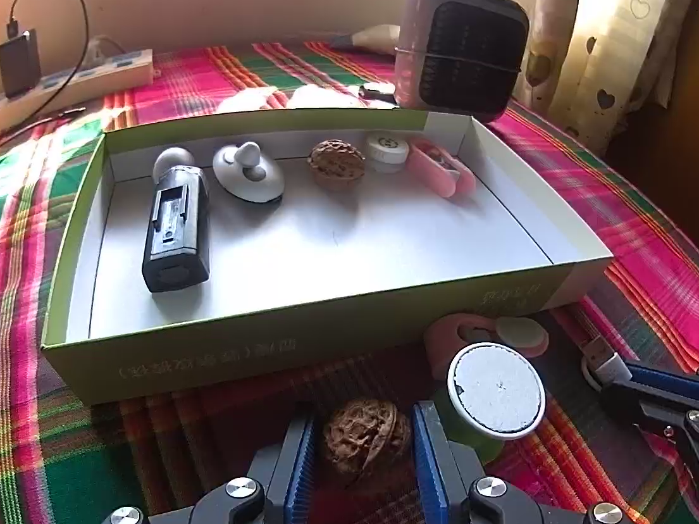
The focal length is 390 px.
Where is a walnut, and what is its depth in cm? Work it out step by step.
Pixel: (365, 436)
Opposite edges: (334, 472), (397, 408)
Span in pixels = √((397 − 334)² + (472 − 408)²) = 90 px
Real span ≈ 2.6 cm
Depth = focal length × real span / span in pixels = 390 × 2.6 / 90 = 11.3 cm
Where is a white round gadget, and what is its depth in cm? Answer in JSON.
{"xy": [243, 170], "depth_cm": 17.7}
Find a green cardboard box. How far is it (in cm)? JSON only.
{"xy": [313, 276], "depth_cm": 16.8}
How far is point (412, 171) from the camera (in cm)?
23.6
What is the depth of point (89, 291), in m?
0.133
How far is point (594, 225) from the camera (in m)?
0.258
